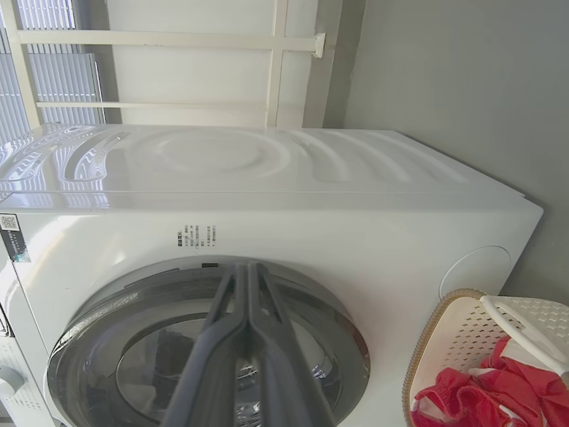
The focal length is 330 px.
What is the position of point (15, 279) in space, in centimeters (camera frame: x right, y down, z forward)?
(-30.5, 7.5, 32.4)

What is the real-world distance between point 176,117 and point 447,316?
3.134 ft

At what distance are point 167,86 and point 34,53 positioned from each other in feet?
1.351

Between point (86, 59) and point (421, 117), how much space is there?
95.5 centimetres

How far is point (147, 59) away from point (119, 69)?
3.75 inches

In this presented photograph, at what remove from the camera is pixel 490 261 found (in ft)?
1.457

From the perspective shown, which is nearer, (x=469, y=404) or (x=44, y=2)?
(x=469, y=404)

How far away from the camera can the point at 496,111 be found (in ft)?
1.748

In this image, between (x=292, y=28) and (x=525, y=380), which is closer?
(x=525, y=380)

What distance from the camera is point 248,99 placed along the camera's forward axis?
1.090 meters

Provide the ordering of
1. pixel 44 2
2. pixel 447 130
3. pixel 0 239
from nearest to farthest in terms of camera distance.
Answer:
pixel 0 239
pixel 447 130
pixel 44 2

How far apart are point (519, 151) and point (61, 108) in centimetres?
117.6

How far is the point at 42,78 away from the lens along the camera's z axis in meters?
0.920

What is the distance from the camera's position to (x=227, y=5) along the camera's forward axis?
3.110 feet

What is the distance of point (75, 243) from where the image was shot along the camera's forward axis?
325 mm

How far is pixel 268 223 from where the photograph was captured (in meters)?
0.356

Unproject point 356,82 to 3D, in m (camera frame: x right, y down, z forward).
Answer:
(0.207, -0.380, 0.987)

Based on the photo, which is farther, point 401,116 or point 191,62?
point 191,62

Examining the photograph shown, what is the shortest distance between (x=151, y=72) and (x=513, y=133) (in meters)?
0.948

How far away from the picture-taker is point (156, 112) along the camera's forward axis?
1.040 m

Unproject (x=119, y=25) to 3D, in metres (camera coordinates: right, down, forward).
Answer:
(-0.485, -0.559, 0.899)

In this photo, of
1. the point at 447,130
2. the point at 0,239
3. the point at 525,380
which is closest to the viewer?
the point at 0,239

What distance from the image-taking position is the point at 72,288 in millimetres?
341
